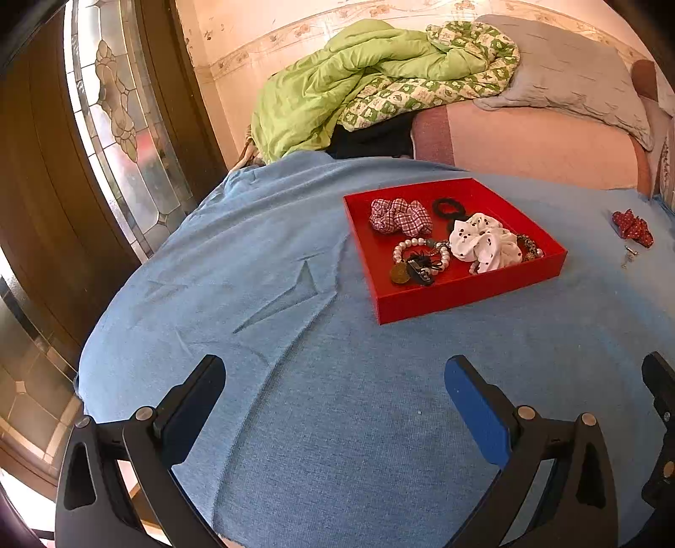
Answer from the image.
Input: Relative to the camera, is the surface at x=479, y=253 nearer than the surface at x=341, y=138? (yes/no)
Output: yes
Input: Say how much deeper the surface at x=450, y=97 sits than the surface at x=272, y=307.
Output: 20.0 centimeters
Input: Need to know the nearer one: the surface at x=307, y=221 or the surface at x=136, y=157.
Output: the surface at x=307, y=221
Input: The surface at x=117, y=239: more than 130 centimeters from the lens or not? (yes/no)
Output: no
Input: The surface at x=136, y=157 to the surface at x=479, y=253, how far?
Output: 107.0 centimeters
